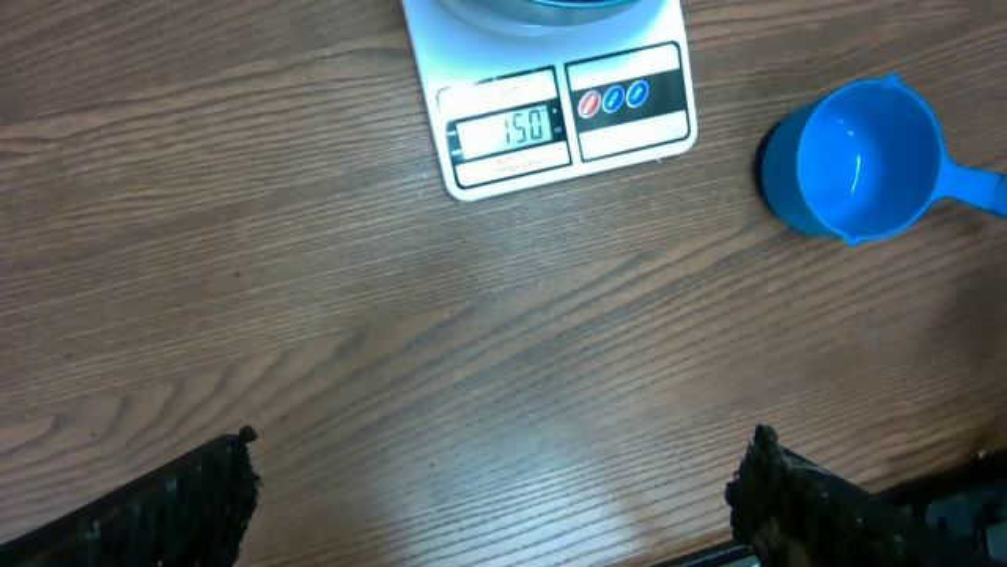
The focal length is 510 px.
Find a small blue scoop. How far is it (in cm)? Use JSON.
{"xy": [858, 166], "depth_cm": 32.6}
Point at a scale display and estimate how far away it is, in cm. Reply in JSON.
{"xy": [509, 131], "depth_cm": 29.1}
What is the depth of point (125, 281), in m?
0.294
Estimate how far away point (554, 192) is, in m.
0.314
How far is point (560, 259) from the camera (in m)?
0.317
